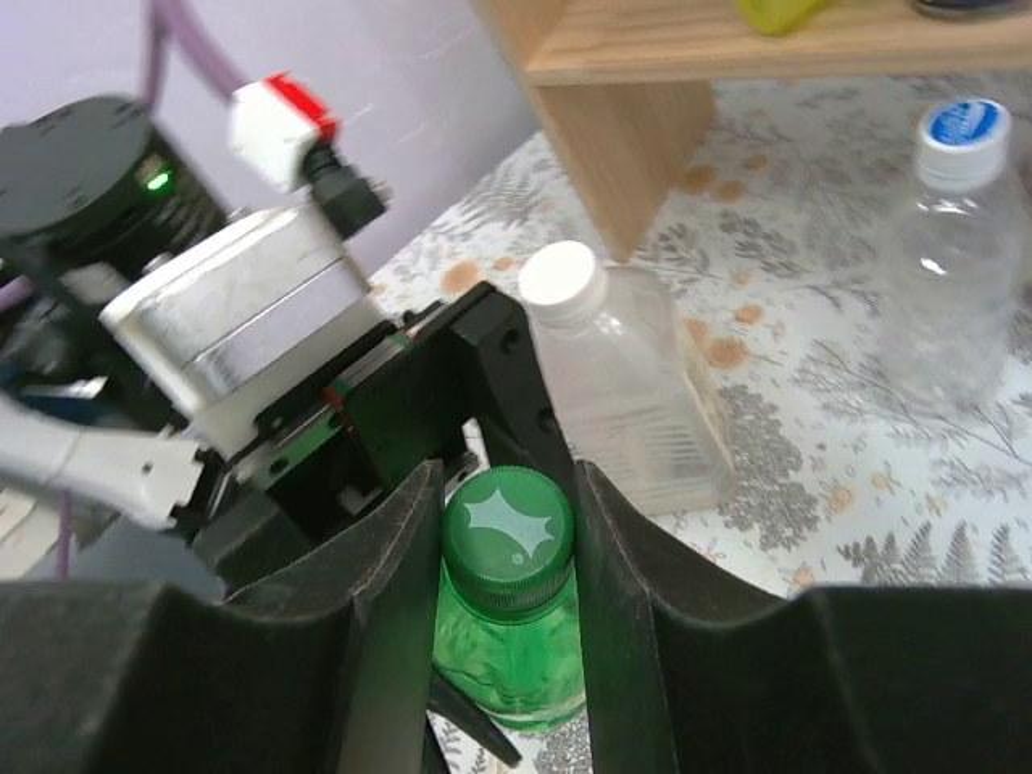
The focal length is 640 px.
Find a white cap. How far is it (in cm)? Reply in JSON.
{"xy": [965, 133], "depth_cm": 25.4}
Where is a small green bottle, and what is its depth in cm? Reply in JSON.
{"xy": [507, 644], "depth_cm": 16.0}
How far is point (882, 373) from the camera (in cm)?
42.5
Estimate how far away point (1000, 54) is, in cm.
26.9
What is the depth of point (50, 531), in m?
0.809
